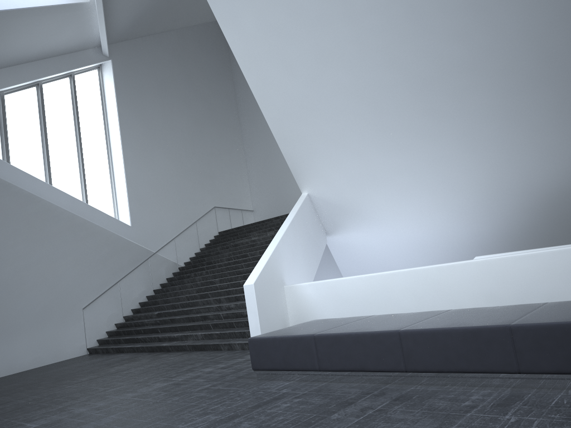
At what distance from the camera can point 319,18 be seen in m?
9.68

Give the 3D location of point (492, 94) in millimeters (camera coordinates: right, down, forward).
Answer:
(3895, -2249, 9297)

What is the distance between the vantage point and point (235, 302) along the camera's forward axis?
12235 mm

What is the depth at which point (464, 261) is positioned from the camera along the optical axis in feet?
28.2

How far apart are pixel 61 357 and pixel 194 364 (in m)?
6.16

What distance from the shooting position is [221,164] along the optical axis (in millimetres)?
22357

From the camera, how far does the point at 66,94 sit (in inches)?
622

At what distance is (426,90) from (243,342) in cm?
620

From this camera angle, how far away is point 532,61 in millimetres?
8403

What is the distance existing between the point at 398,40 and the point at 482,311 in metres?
5.68

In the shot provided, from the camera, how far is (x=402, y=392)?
4944 millimetres

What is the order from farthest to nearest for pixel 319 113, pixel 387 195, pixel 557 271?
pixel 387 195 → pixel 319 113 → pixel 557 271

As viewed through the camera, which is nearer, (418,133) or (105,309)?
(418,133)

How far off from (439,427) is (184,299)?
11.5 m

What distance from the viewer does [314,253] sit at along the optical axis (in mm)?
14725

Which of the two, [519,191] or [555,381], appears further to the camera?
[519,191]

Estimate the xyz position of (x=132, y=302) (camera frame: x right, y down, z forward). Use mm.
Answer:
(-4879, 2845, 15819)

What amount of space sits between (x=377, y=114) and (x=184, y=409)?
7783 mm

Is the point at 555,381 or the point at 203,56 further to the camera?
the point at 203,56

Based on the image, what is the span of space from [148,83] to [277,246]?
1047cm

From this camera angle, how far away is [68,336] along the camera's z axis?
13.4 meters

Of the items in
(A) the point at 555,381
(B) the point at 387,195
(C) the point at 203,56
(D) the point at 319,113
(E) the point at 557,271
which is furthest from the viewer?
(C) the point at 203,56

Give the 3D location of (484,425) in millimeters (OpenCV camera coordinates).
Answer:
(1480, 1576, 3682)
